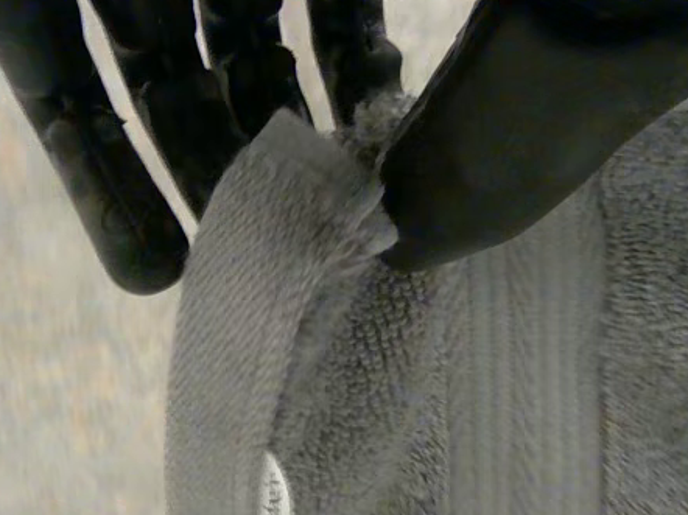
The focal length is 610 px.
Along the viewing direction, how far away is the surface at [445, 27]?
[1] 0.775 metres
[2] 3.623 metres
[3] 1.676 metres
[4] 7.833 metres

1

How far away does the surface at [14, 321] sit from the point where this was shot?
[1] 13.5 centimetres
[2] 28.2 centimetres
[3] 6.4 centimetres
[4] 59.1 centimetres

4

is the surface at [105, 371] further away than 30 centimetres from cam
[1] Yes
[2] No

1

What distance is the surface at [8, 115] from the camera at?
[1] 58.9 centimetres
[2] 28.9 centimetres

1

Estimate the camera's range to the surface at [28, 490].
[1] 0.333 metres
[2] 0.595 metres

2

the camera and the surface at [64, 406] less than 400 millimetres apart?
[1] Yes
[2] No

2

